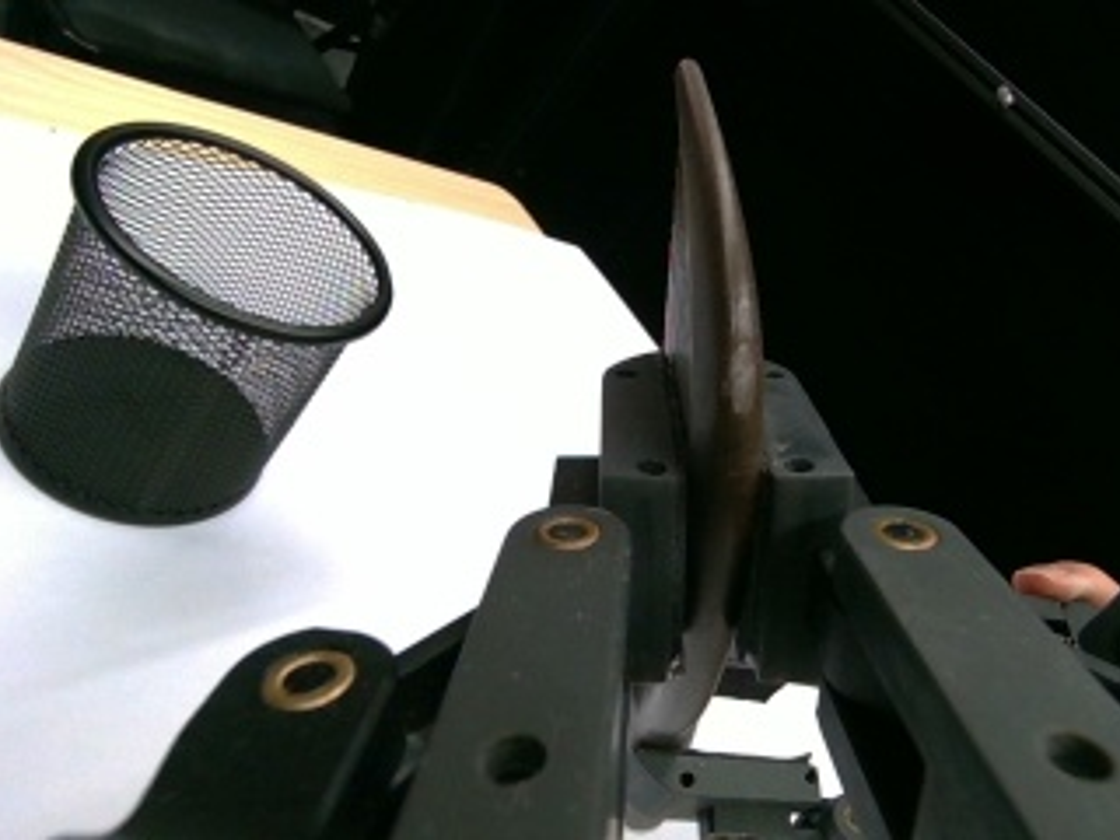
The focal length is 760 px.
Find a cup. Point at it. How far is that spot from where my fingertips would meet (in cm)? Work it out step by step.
Where the fingertips would meet: pixel (711, 433), depth ≈ 11.2 cm
Cup: pixel (120, 390), depth ≈ 21.3 cm
Ahead = object depth - fingertip depth = 21.3 - 11.2 = 10.1 cm
Right of the fingertips ≈ -15.7 cm
Down from the fingertips ≈ -1.0 cm
Straight-line distance = √(ahead² + right² + down²) = √(10.1² + (-15.7)² + (-1.0)²) = 18.7 cm
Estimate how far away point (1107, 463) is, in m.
0.997
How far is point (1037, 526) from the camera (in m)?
1.043
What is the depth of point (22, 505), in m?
0.227
